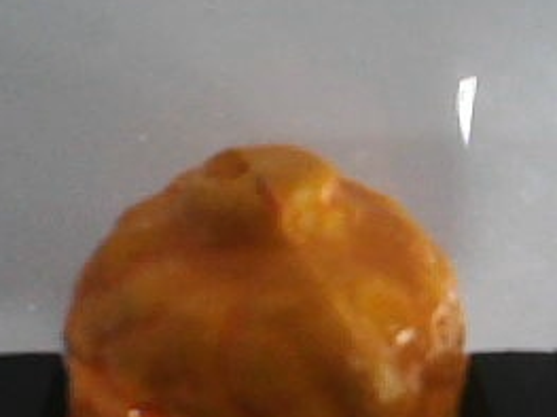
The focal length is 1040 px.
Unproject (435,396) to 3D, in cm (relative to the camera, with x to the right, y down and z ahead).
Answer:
(1.5, 1.8, 10.1)

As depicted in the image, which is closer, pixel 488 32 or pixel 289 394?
pixel 289 394

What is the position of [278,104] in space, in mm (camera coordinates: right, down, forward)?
(0, -13, 126)

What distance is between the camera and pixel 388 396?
9.5 cm

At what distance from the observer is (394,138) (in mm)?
130

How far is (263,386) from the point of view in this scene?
0.093 metres

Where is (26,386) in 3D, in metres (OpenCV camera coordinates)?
(-0.025, 0.018, 0.104)

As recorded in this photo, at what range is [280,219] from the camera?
9.6 cm

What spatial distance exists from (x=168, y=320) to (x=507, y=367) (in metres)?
0.038

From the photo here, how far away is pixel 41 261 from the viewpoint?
132 mm

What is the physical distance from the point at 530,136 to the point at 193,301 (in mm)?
58

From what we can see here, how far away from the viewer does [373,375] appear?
0.309ft

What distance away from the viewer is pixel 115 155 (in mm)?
127

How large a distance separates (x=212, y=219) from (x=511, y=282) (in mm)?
58

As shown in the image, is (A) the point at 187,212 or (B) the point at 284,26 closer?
(A) the point at 187,212

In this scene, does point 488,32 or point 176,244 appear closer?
point 176,244

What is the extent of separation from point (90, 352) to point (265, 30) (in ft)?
0.148

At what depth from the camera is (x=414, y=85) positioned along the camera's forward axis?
127 mm

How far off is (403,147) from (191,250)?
0.042m

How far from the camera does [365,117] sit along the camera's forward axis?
0.421ft

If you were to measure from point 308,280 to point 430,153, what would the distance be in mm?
43
